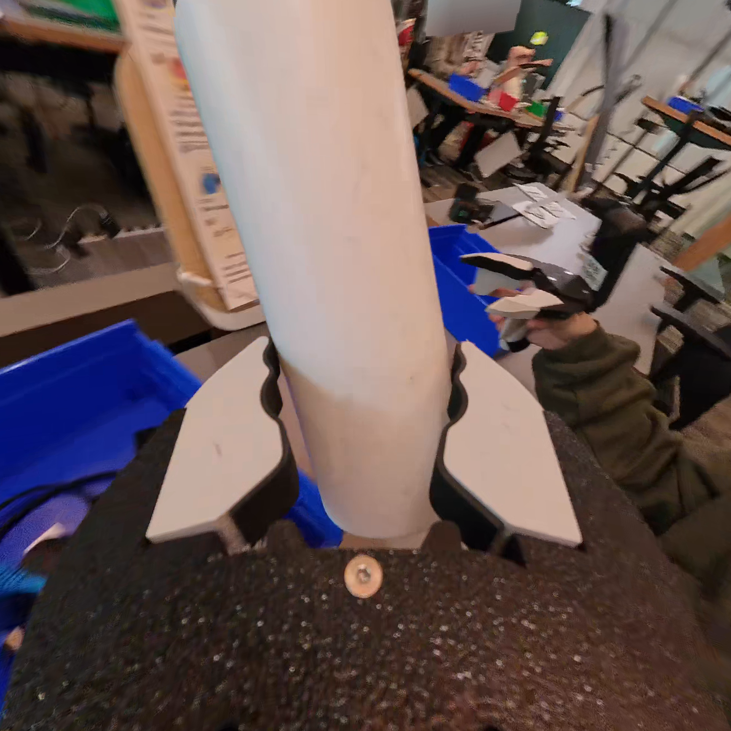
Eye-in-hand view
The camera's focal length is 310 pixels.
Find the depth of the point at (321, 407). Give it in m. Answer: It's 0.11m away.
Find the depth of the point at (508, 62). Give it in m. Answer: It's 3.70m away.
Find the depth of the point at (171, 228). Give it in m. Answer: It's 0.29m away.
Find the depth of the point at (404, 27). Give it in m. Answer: It's 3.56m away.
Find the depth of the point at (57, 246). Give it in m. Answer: It's 1.31m away.
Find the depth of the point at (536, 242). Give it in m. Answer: It's 1.08m away.
